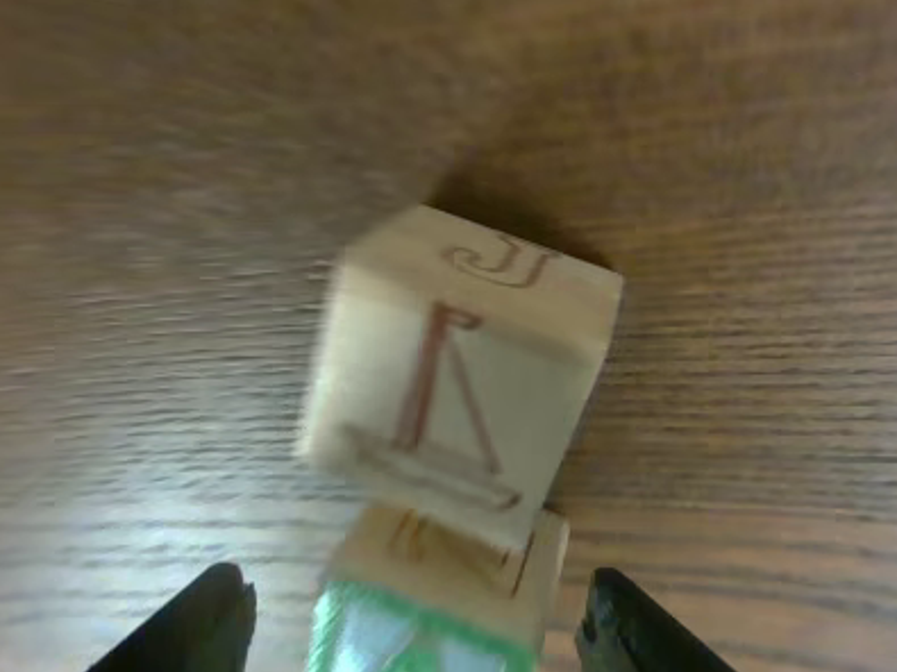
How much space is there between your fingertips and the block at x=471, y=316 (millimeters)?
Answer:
about 41 mm
